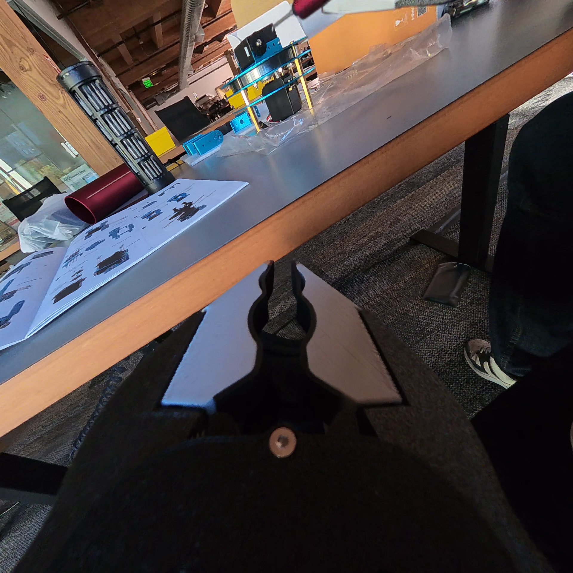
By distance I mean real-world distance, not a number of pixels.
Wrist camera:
Prompt: Can you measure point 490,48 to point 464,137?
Response: 4.4 inches

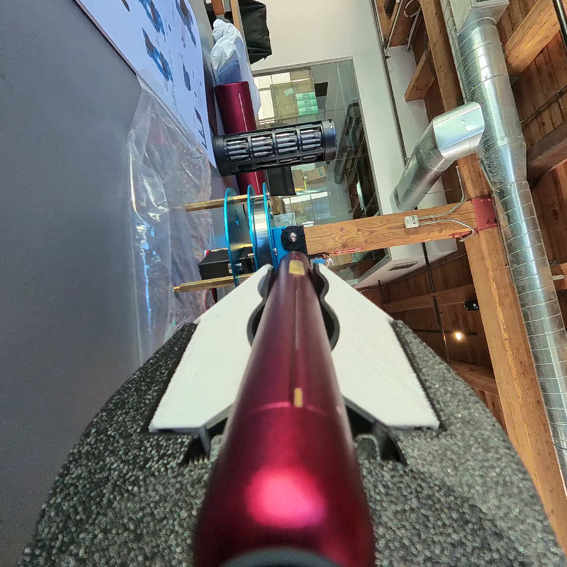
Prompt: Can you measure the red driver at pixel 288,409 to the blue assembly at pixel 254,229?
Response: 6.3 inches

